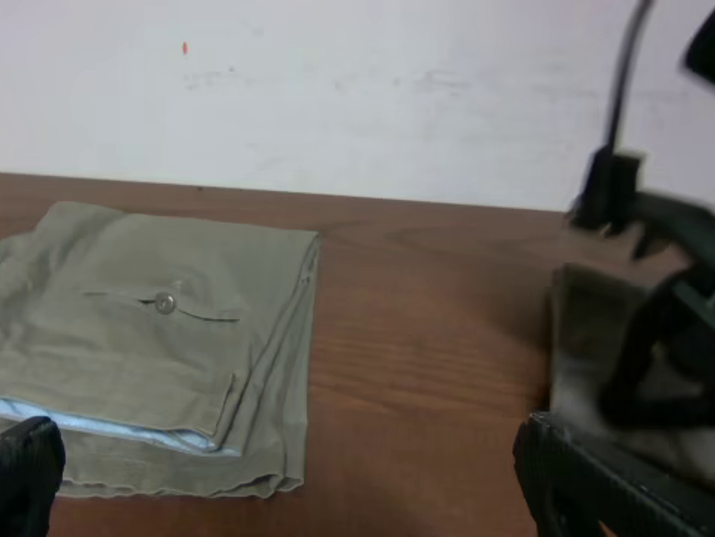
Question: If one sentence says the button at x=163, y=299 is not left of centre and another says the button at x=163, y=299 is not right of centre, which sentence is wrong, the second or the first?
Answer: the first

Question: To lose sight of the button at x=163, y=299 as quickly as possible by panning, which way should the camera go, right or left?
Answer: right

